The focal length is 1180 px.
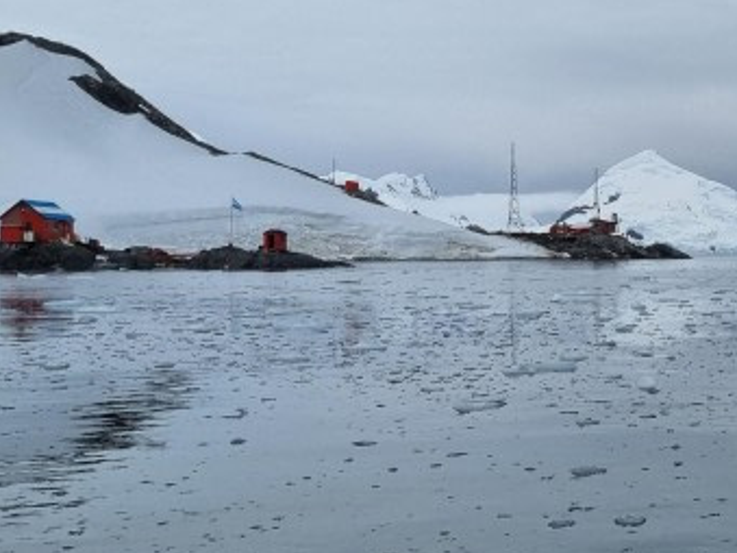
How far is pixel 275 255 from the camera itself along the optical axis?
81.7 meters

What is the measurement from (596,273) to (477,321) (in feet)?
156

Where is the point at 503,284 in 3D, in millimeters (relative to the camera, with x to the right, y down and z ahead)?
(6491, 391, 56517)

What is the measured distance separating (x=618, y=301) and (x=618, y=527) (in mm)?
32229

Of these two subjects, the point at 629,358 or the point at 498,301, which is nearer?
the point at 629,358

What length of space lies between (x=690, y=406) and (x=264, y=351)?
1041 centimetres

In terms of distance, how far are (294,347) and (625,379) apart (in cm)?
823

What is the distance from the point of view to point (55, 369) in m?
19.8

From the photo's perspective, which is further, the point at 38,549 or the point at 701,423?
the point at 701,423

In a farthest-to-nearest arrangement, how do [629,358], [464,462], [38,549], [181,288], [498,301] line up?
[181,288] > [498,301] > [629,358] > [464,462] > [38,549]

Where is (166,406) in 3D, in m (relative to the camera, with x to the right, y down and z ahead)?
(-2.38, 1.56, 15.14)

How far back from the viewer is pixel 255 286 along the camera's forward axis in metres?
55.9

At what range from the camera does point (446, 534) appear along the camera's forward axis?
820 cm

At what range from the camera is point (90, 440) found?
12.6 meters

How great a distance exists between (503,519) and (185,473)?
3.32 metres

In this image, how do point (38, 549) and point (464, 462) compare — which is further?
point (464, 462)

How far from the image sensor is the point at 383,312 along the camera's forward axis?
34002 millimetres

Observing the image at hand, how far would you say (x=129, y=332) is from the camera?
27.8 metres

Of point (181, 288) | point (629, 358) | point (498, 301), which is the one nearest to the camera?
point (629, 358)

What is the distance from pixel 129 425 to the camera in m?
13.6

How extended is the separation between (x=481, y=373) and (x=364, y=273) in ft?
193

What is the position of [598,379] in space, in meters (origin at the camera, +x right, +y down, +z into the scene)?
(3.35, 1.52, 16.94)

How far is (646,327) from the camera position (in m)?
27.3
